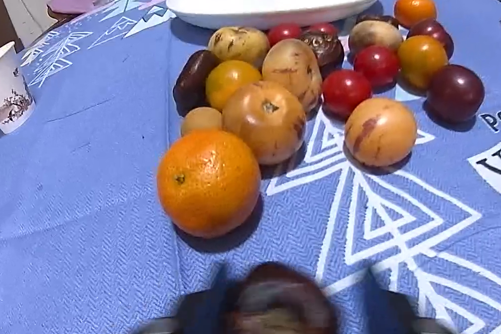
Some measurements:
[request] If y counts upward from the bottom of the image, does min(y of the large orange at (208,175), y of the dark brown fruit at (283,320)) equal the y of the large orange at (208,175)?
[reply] no
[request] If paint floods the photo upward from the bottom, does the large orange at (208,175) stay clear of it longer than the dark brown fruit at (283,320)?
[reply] yes
